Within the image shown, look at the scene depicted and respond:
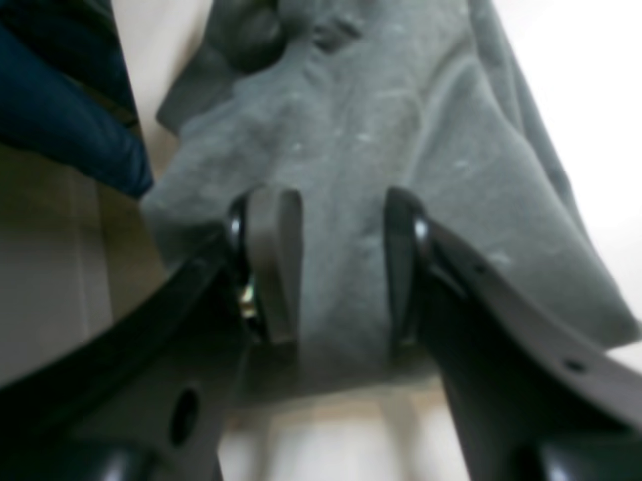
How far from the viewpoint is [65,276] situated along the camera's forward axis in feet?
4.258

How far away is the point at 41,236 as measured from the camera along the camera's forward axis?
1.279 m

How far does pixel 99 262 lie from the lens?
1.411m

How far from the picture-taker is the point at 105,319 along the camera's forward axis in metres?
1.361

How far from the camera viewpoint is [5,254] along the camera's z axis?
3.849 feet

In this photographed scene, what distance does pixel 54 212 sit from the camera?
1.341m

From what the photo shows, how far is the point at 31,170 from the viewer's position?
1322mm

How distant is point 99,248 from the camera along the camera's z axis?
143.1 cm

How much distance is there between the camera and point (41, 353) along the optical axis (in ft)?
3.837
